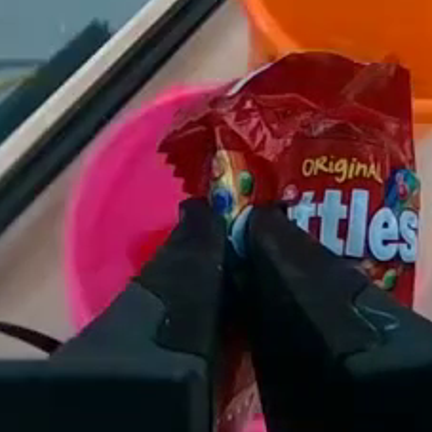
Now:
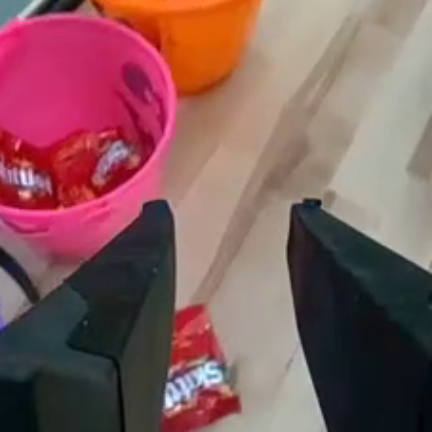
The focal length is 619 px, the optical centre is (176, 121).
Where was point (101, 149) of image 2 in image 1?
hidden
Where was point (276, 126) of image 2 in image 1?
out of view
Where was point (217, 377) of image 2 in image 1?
out of view
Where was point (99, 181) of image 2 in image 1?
hidden
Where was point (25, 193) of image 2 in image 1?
hidden
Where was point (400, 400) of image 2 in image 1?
on the gripper
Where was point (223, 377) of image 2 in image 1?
out of view
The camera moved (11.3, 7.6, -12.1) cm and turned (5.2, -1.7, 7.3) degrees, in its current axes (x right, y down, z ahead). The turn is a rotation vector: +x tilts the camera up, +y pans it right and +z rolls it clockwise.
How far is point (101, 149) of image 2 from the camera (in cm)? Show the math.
Same point in image 1: hidden, so can't triangulate
Depth ≈ 45.8 cm
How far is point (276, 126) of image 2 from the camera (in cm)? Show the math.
Same point in image 1: out of view, so can't triangulate
Depth ≈ 48.9 cm
